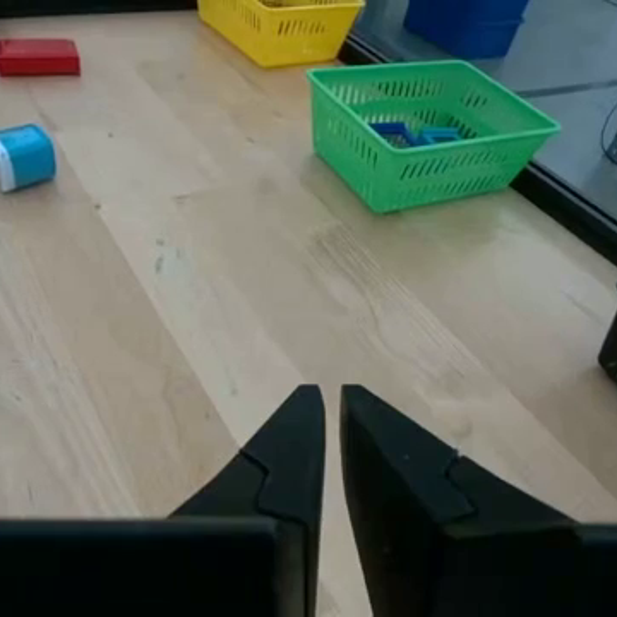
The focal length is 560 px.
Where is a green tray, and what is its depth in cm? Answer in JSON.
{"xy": [415, 93], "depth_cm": 44.0}
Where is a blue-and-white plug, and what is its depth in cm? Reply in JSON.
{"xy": [16, 156], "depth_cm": 32.1}
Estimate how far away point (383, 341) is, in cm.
29.6
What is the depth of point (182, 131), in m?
0.415
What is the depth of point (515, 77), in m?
2.838
